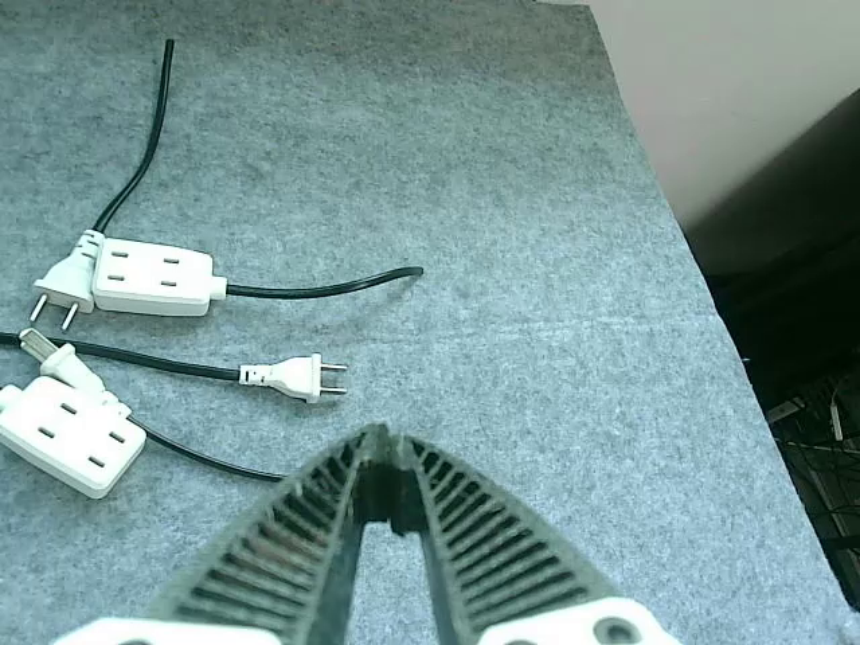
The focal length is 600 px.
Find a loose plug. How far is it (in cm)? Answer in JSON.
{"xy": [290, 379], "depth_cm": 30.2}
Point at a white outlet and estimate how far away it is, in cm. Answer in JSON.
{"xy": [149, 277], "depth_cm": 28.1}
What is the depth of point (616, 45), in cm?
63.8
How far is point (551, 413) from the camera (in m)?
0.378
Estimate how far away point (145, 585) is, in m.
0.253
